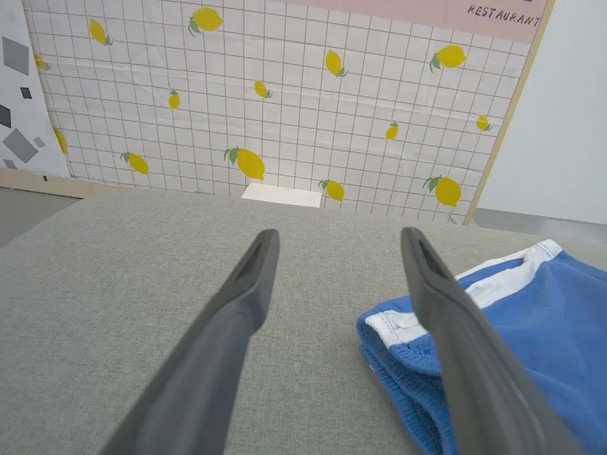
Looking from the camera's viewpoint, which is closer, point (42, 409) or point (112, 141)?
point (42, 409)

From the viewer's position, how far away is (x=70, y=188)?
105.3cm

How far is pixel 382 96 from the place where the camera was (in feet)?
2.519

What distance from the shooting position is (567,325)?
0.208 m

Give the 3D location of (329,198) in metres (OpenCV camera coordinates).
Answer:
(0.080, -0.093, 0.945)

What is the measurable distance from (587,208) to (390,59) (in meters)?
0.942

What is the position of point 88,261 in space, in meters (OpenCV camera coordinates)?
(-0.198, 0.031, 0.298)

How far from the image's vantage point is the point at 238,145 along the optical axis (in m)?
0.890

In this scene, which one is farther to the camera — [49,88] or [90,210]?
[49,88]

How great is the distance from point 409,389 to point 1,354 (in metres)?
0.267

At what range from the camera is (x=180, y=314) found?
0.247m

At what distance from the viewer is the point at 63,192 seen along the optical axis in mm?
1066

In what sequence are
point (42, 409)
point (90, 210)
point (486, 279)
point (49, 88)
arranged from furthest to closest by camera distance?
point (49, 88), point (90, 210), point (486, 279), point (42, 409)

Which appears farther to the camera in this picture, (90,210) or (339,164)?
(339,164)

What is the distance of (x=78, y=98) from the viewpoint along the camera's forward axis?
0.869 m

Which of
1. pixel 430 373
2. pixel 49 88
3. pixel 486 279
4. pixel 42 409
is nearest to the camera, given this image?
pixel 430 373

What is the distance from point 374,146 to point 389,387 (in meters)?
0.744

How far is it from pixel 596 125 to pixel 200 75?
3.940 feet

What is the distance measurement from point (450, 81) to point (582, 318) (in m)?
0.685

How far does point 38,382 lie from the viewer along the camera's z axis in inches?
7.83

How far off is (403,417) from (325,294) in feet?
0.377

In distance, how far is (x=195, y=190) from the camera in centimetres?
98.4

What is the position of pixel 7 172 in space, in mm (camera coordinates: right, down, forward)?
(-979, -183, 1048)
